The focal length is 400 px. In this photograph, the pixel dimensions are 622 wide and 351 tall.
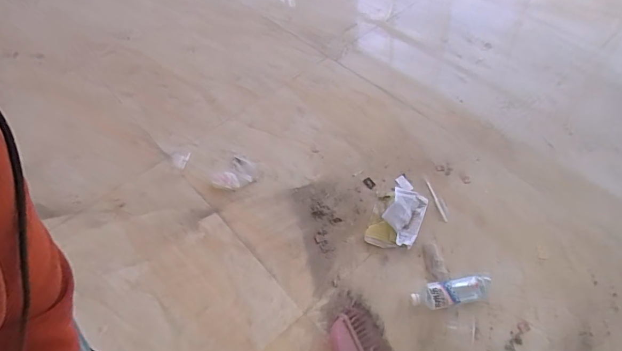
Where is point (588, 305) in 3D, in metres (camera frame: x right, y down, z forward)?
(0.712, 0.333, 0.998)

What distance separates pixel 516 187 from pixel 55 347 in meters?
1.204

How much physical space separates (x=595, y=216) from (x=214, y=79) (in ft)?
4.744

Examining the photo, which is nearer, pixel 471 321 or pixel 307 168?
pixel 471 321

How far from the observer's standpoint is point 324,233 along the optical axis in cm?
120.4

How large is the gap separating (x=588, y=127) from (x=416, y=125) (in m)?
0.578

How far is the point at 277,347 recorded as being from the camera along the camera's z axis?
1.047m

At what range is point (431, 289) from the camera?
1.017 meters

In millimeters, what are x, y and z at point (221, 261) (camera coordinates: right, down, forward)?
(-261, 251, 1185)

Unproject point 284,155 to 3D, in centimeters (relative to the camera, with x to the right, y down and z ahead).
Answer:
(-9.2, -6.9, 141.7)

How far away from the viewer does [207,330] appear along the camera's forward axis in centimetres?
109.2

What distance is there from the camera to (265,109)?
1553 millimetres

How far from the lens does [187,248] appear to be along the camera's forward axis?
1237 mm

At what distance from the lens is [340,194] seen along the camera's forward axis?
1.288m

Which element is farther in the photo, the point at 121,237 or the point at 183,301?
the point at 121,237

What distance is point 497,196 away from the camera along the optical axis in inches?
47.40

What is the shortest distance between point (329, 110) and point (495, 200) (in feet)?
2.178

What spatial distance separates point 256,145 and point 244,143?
49mm

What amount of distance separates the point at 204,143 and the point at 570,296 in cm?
123.0

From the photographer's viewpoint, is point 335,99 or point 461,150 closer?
point 461,150

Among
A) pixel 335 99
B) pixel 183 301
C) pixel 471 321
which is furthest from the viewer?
pixel 335 99

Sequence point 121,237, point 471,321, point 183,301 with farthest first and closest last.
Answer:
point 121,237
point 183,301
point 471,321

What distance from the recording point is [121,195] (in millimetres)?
1369
